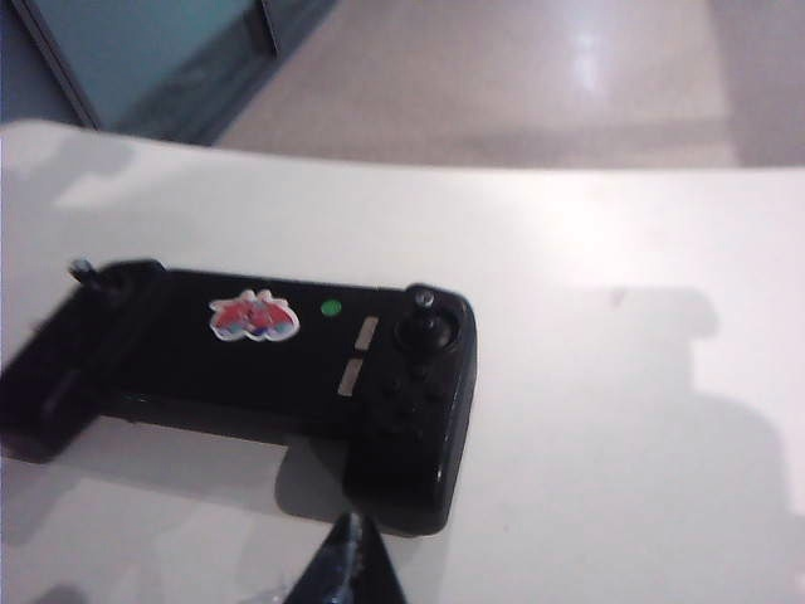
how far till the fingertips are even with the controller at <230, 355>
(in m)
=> About 0.149 metres
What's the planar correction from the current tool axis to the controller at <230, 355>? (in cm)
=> Left: 7.7 centimetres; down: 7.9 centimetres
